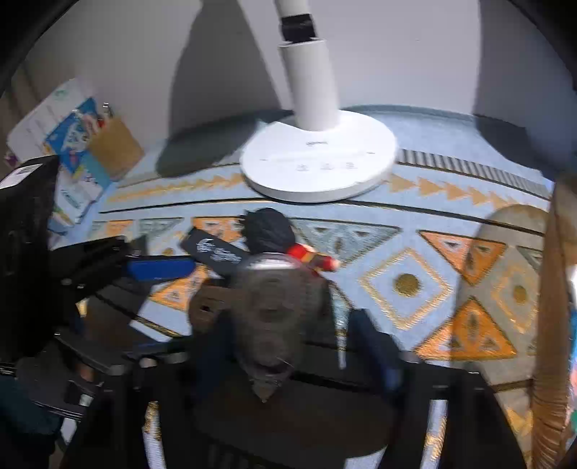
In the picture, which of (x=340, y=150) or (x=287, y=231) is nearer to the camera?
(x=287, y=231)

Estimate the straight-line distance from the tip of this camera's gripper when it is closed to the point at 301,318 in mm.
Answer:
23

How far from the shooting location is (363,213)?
160 millimetres

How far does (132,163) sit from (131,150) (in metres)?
0.030

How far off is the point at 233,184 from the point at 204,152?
115 mm

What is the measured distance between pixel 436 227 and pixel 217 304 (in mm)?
162

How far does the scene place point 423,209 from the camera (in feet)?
0.489

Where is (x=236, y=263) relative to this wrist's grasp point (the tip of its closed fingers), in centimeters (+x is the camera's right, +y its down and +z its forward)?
(-3.8, -3.1, 1.6)

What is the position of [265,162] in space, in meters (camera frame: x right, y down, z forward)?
(-0.024, -0.087, 0.194)

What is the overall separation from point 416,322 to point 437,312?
16 mm

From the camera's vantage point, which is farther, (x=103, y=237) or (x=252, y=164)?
(x=103, y=237)

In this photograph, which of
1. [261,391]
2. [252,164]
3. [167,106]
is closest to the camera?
[261,391]

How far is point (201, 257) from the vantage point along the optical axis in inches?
6.12

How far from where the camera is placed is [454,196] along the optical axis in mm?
148

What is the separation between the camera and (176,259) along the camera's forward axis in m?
0.150

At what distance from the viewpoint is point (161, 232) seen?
204mm

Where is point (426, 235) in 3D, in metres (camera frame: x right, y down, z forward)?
(0.097, -0.014, 0.137)

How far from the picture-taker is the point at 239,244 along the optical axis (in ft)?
0.556

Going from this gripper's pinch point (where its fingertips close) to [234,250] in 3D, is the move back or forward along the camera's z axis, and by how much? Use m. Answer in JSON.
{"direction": "forward", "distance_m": 0.023}

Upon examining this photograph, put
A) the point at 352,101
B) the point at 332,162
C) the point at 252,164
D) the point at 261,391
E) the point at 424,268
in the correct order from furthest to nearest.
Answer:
1. the point at 352,101
2. the point at 252,164
3. the point at 332,162
4. the point at 424,268
5. the point at 261,391

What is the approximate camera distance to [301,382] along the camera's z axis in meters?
0.109

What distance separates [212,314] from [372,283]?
4.00 inches

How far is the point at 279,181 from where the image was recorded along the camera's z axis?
0.174 metres

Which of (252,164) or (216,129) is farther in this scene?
(216,129)

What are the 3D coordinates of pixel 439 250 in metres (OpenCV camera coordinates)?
(0.103, -0.003, 0.129)

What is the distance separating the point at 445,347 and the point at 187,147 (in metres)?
0.401

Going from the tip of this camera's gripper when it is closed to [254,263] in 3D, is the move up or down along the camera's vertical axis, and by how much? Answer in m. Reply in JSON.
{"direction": "up", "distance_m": 0.032}
